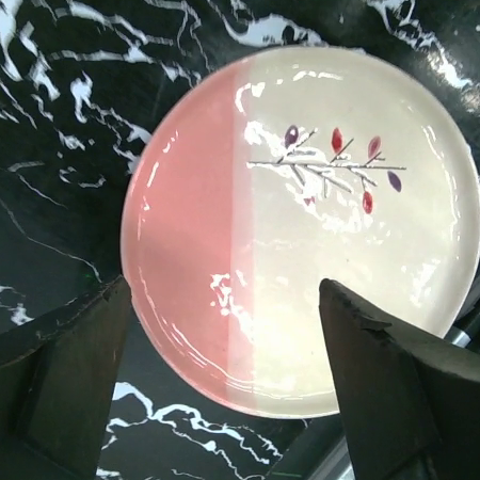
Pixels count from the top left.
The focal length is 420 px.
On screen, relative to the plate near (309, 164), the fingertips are lower.
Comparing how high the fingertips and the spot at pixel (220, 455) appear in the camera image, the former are higher.
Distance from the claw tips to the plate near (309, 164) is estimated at 110 mm.
